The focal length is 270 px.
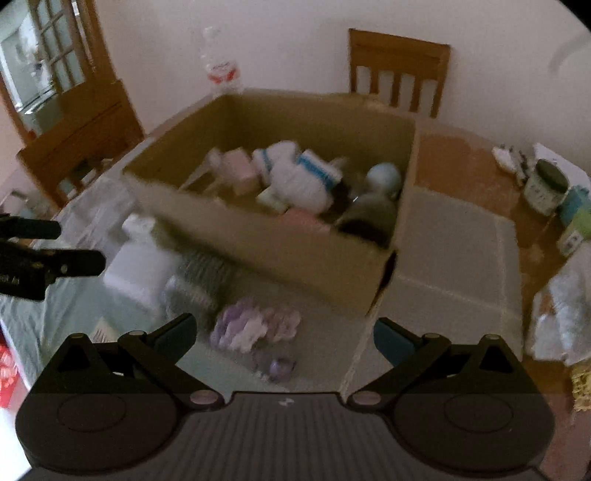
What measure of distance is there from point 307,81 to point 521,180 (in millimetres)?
869

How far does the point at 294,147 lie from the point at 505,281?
0.319 meters

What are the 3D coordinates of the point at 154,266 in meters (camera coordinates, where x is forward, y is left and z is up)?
(0.259, 0.141, -0.014)

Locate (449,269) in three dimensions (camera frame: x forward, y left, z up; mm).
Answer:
(273, -179, -19)

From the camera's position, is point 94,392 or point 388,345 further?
point 388,345

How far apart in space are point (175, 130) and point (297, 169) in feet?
0.567

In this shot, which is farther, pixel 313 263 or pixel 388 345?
pixel 313 263

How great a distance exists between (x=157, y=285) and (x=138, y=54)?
1.675m

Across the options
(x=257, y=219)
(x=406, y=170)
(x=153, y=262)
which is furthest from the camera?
(x=406, y=170)

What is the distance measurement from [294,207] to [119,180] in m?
0.378

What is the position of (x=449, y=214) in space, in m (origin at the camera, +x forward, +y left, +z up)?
(0.323, -0.213, 0.051)

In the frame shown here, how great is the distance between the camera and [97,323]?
26.5 cm

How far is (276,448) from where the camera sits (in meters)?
0.040

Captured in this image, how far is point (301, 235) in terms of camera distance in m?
0.191

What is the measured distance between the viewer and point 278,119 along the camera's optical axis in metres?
0.368

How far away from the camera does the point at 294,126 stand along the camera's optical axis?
36.7cm

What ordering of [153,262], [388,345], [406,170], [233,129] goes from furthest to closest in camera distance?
[233,129] > [406,170] > [153,262] > [388,345]

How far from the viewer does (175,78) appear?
1.197 metres

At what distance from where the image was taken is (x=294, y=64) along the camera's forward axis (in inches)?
35.05

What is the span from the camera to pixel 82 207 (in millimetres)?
420

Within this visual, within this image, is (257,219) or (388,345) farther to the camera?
(257,219)

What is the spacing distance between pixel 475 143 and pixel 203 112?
52.5 centimetres

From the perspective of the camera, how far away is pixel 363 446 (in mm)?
40
